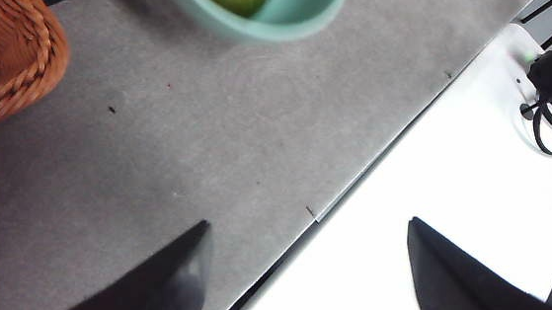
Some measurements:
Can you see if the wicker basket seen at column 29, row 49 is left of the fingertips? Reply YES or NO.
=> YES
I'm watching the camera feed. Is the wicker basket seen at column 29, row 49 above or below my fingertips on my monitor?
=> above
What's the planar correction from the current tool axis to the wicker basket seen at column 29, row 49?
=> 6.1in to the left; 0.9in up
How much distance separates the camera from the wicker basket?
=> 9.6in
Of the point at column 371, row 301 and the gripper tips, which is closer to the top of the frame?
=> the gripper tips
